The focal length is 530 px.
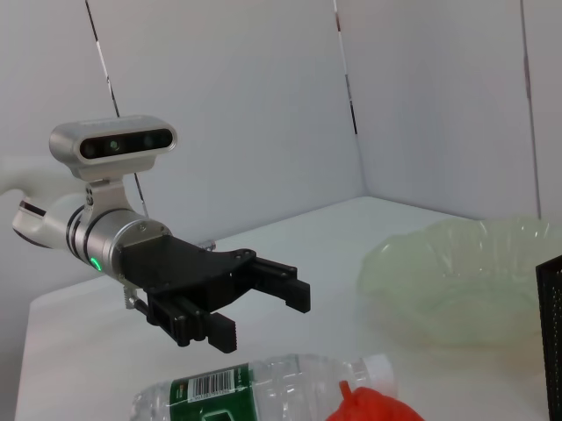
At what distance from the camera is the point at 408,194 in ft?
2.919

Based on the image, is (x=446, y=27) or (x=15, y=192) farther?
(x=15, y=192)

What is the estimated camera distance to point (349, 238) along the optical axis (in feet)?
2.594

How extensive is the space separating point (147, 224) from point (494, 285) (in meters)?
0.346

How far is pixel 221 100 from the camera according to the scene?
0.893m

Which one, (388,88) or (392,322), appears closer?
(392,322)

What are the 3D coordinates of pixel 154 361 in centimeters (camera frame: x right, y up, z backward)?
(-13.2, -15.0, -53.3)

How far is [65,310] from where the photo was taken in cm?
72.7

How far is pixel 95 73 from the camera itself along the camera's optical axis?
819 millimetres

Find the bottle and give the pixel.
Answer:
(255, 393)

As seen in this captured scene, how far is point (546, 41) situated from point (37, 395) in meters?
0.632

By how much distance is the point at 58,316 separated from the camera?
71.3cm

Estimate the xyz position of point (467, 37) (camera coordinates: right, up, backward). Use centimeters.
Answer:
(22.7, 22.0, -67.5)

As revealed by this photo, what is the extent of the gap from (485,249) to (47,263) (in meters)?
0.643

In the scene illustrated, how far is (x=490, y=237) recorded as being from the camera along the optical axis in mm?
564

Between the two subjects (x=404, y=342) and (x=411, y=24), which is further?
(x=411, y=24)

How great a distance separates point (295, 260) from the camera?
0.743 m

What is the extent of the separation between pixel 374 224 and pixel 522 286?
327mm
